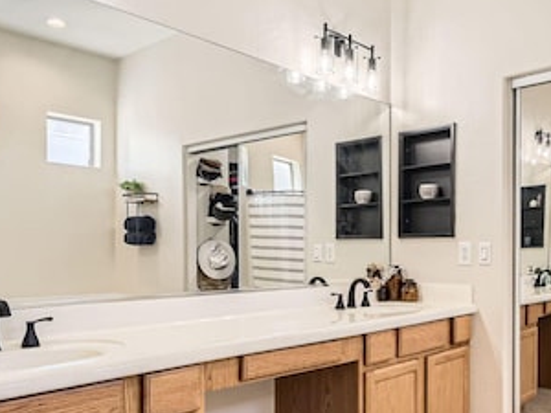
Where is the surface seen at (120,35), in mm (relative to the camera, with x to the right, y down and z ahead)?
(-584, -658, 2298)

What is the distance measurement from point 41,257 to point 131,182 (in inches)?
17.6

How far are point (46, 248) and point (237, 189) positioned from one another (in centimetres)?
90

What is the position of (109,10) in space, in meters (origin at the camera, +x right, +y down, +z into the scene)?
(-0.61, -0.74, 2.26)

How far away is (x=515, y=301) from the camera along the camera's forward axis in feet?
9.01

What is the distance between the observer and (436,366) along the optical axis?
2.60m

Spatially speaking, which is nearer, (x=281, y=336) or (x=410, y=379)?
(x=281, y=336)

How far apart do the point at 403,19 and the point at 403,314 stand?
1889 millimetres

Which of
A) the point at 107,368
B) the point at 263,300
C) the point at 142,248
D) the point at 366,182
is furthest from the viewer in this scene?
the point at 366,182

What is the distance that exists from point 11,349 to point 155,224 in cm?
72

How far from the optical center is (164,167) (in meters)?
2.38

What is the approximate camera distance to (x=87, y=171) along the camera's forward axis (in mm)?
2226

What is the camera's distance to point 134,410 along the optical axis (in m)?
1.56

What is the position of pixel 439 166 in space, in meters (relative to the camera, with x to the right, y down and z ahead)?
(0.98, -0.24, 3.07)

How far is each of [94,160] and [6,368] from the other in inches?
35.0

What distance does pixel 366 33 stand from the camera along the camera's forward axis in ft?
10.7

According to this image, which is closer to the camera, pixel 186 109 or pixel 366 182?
pixel 186 109

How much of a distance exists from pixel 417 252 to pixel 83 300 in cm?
188

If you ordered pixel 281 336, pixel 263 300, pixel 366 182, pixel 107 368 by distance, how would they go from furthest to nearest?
pixel 366 182 > pixel 263 300 > pixel 281 336 > pixel 107 368

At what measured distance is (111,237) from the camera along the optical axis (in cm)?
224

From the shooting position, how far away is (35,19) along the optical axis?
2119 millimetres

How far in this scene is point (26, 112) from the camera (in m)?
2.09

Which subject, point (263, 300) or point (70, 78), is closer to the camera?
point (70, 78)
